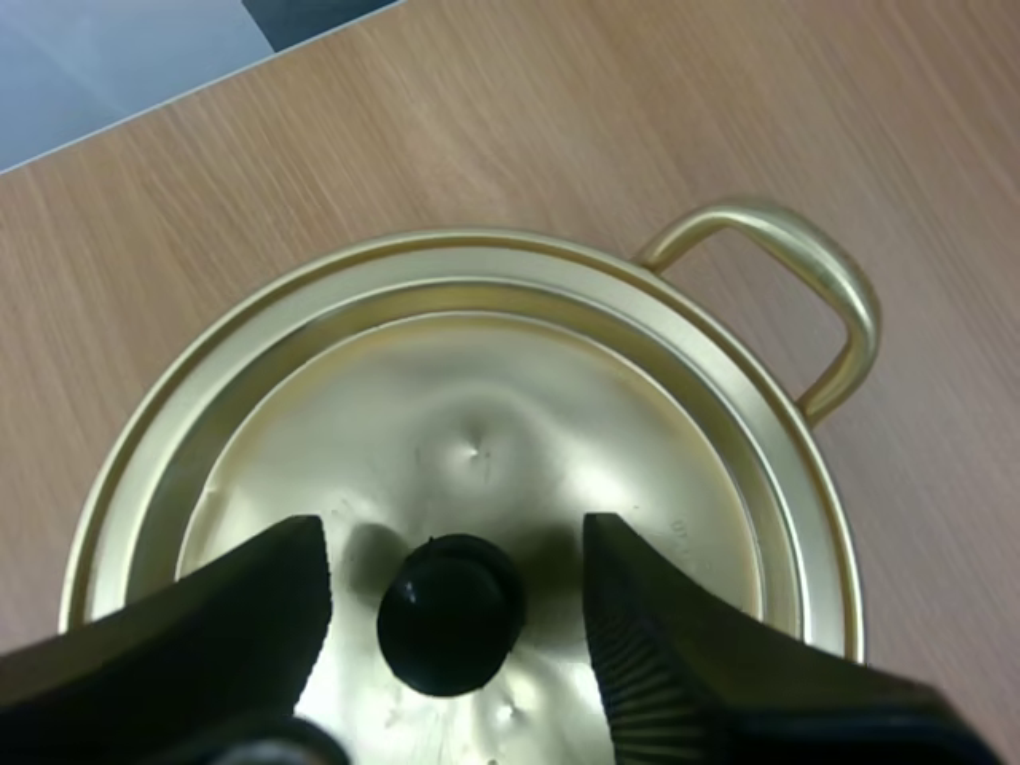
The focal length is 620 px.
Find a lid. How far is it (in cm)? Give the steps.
Pixel: (494, 386)
Edge pixels: (90, 492), (830, 480)
Apparent span = √((830 - 90)² + (492 - 480)²) = 740 px
Real span ≈ 16.1 cm
Distance from the camera = focal length · real span / apparent span = 620 · 16.1 / 740 = 13.5 cm
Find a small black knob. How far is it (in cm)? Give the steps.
Pixel: (451, 612)
Edge pixels: (410, 684), (493, 545)
Apparent span = √((493 - 410)² + (684 - 545)²) = 162 px
Real span ≈ 2.9 cm
Distance from the camera = focal length · real span / apparent span = 620 · 2.9 / 162 = 11.1 cm
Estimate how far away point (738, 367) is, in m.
0.137
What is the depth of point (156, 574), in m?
0.137
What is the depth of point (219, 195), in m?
0.223
